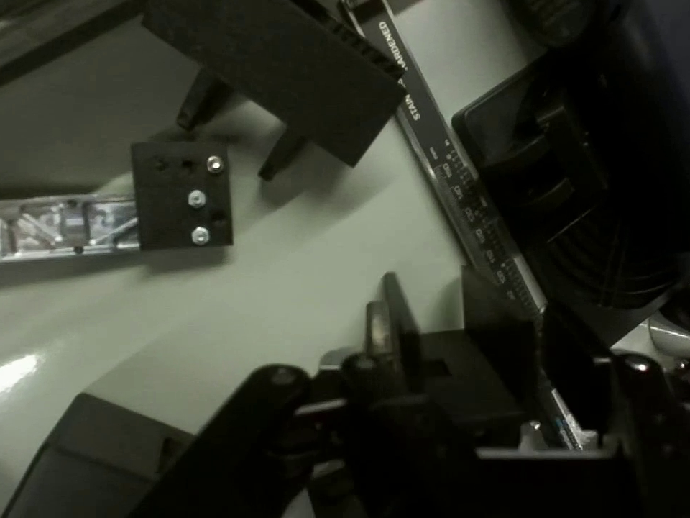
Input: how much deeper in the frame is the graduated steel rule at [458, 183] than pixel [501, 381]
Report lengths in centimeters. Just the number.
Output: 3.4
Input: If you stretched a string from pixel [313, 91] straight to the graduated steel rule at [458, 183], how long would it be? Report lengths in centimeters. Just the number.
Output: 7.6
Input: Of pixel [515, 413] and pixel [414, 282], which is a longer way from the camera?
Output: pixel [414, 282]
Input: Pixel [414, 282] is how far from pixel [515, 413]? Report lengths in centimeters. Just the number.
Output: 7.3
